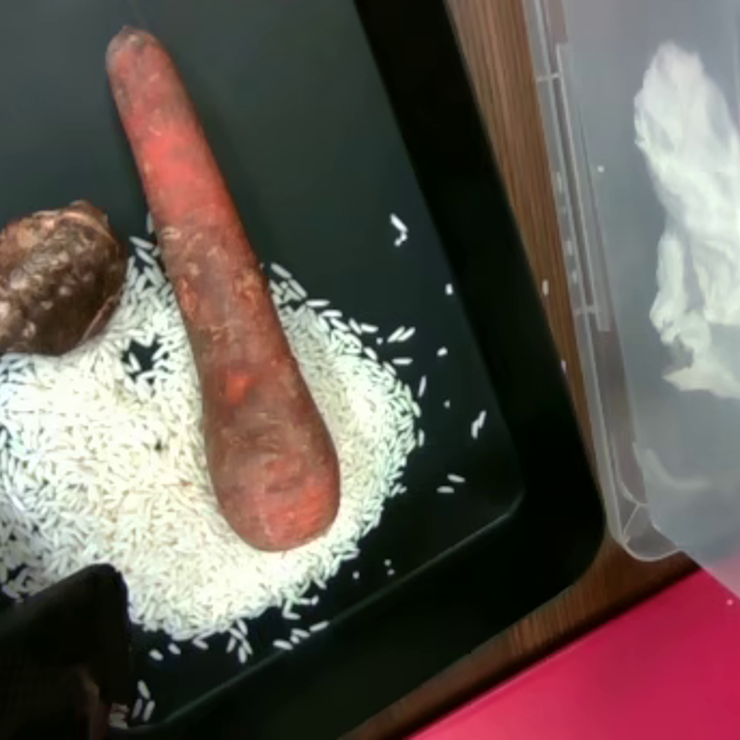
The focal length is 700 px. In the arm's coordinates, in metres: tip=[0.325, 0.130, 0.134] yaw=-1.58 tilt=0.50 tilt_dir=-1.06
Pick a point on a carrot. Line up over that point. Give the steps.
Carrot: pixel (267, 442)
Going straight down, the gripper lands at: (296, 395)
Offset right in the picture ≈ -0.009 m
Offset up in the picture ≈ -0.011 m
Picture right, in the arm's axes = (cos(yaw), sin(yaw)) = (cos(-1.58), sin(-1.58)) = (-0.009, -1.000)
Picture up, in the arm's axes = (-sin(yaw), cos(yaw)) = (1.000, -0.009)
Move = offset right × picture right + offset up × picture up = -0.009 × (-0.009, -1.000) + (-0.011) × (1.000, -0.009) = (-0.011, 0.009) m
Goal = tip + move = (0.325, 0.130) + (-0.011, 0.009) = (0.314, 0.139) m
Distance to move = √((-0.011)² + 0.009²) = 0.014 m
Already lined up (within 0.02 m)? 0.014 < 0.02, so yes
